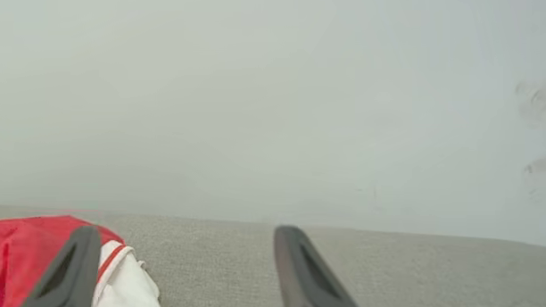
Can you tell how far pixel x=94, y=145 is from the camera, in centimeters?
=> 61.1 cm.
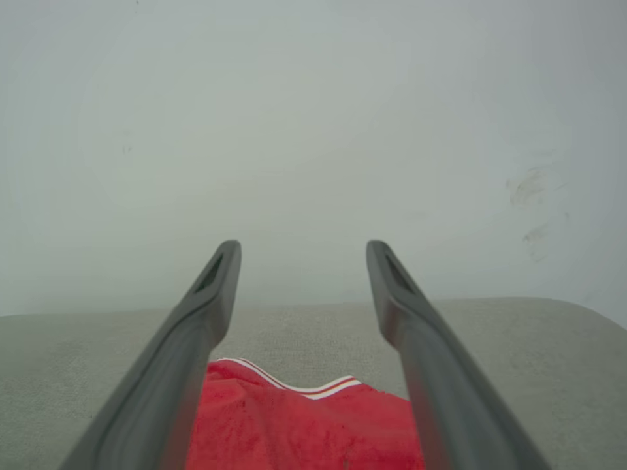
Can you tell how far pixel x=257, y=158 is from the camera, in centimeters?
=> 58.2 cm.
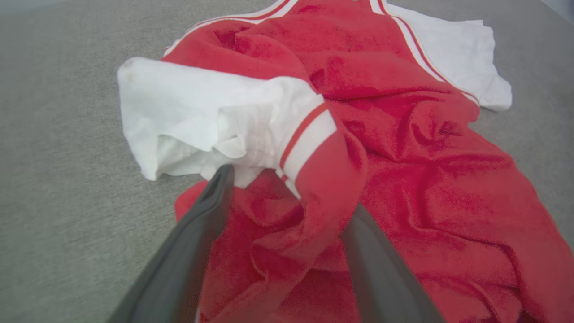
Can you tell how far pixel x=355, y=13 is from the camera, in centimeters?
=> 20.8 cm.
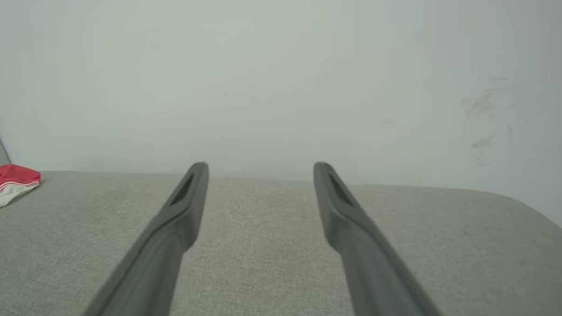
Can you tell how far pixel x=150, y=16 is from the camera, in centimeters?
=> 57.8 cm.
